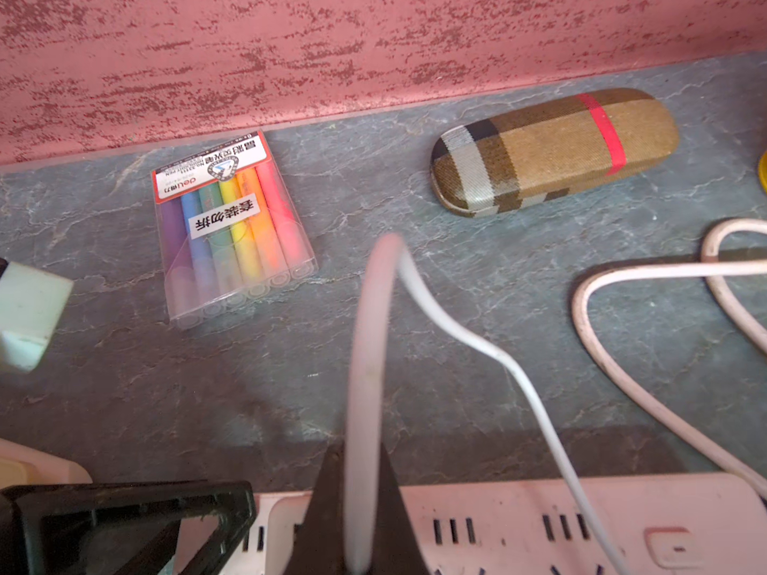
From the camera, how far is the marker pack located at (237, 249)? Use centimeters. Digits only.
24.4

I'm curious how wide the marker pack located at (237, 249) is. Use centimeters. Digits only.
9.5

